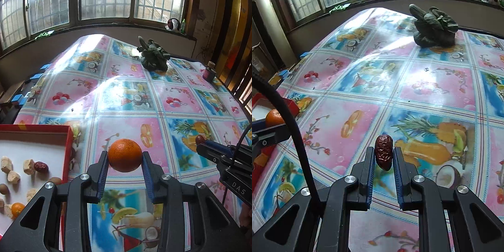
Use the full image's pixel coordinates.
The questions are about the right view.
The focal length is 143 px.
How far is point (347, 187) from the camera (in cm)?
7.1
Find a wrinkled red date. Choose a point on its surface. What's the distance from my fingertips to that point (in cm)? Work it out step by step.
Where the fingertips would meet: pixel (382, 155), depth ≈ 12.9 cm
Wrinkled red date: pixel (383, 152), depth ≈ 12.1 cm
Ahead = object depth - fingertip depth = 12.1 - 12.9 = -0.8 cm
Right of the fingertips ≈ 0.1 cm
Down from the fingertips ≈ -0.5 cm
Distance = √(ahead² + right² + down²) = √((-0.8)² + 0.1² + (-0.5)²) = 0.9 cm
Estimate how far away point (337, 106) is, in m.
0.26
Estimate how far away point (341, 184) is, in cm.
7.4
